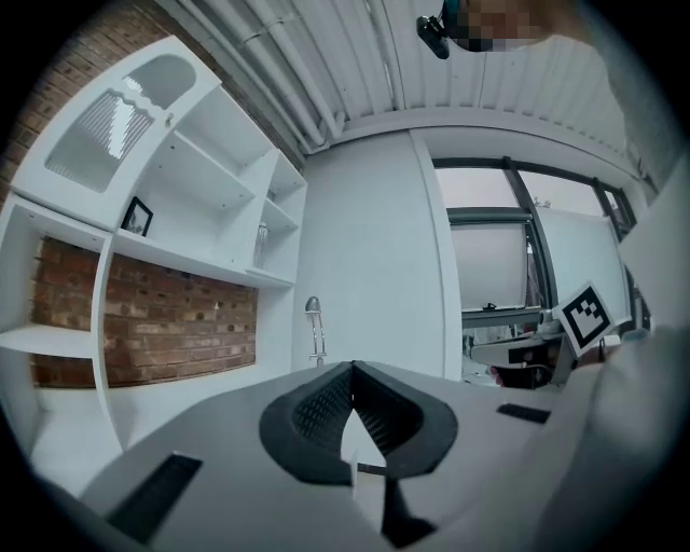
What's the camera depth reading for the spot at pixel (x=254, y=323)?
about 0.863 meters
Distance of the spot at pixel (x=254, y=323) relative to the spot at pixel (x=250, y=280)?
about 0.357 meters
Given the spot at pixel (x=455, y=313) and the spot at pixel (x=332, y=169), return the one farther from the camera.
the spot at pixel (x=332, y=169)
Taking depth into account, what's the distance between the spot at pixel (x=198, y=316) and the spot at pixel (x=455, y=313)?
about 1.256 meters
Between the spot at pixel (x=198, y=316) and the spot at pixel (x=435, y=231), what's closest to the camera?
the spot at pixel (x=198, y=316)
